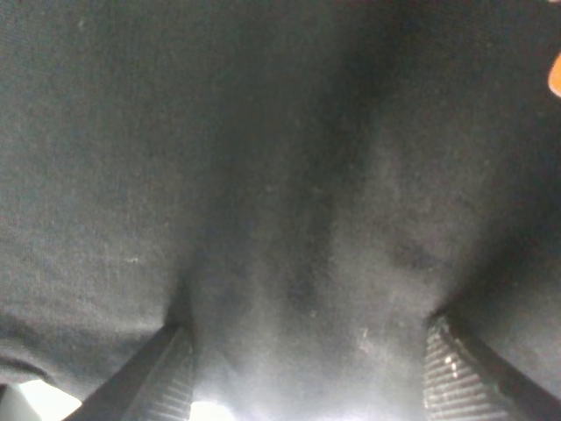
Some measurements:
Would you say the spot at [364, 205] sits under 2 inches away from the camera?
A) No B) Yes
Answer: A)
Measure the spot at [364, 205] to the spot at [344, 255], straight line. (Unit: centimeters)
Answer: 1.2 centimeters
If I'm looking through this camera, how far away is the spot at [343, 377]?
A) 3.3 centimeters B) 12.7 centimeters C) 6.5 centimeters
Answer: B)
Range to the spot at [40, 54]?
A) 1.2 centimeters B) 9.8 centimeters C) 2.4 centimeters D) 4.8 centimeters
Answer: B)
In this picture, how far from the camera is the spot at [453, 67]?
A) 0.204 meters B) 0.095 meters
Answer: B)
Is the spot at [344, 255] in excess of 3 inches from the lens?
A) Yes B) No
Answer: A)
